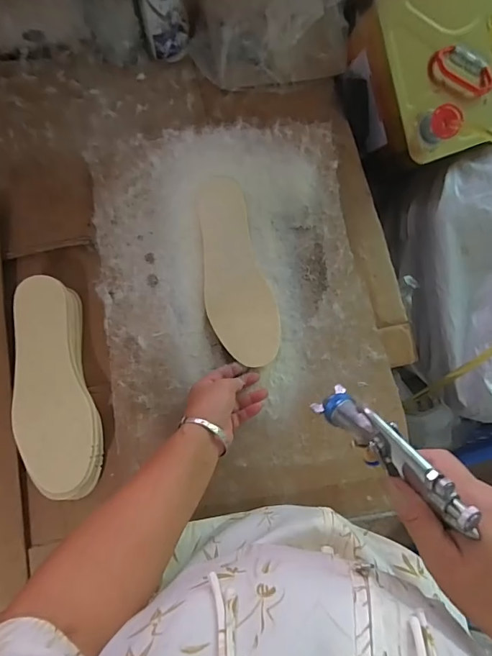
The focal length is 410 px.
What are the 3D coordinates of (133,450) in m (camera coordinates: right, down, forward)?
(-0.146, 0.159, 0.537)

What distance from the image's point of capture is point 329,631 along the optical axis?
0.225 metres

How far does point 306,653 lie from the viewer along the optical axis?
21.5 cm

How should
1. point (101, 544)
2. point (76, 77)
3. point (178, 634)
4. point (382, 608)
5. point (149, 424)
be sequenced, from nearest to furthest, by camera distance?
point (178, 634), point (382, 608), point (101, 544), point (149, 424), point (76, 77)

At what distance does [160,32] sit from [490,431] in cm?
99.4

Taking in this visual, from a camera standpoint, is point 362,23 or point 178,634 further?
point 362,23

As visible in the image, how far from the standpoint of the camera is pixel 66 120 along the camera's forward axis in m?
0.639

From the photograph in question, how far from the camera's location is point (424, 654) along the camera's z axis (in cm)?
22.2

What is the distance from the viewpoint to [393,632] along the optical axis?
23.1 cm

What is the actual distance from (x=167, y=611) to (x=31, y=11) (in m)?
0.747

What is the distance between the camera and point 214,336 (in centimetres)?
56.2

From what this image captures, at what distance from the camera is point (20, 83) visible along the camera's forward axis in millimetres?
665

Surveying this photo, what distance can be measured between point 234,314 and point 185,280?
8.2cm

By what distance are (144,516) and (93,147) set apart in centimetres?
50.0

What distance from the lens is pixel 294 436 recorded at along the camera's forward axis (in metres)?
0.544

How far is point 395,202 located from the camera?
795mm

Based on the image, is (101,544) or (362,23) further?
(362,23)

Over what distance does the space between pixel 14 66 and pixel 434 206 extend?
710 millimetres

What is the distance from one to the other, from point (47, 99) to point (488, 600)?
2.648 ft

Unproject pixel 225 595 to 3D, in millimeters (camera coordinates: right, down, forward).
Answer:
(-12, 156, 242)

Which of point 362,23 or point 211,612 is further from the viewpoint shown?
point 362,23

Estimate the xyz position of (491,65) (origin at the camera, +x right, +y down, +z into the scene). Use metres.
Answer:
(0.358, -0.383, 0.603)

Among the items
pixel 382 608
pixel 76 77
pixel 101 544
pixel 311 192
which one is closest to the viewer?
pixel 382 608
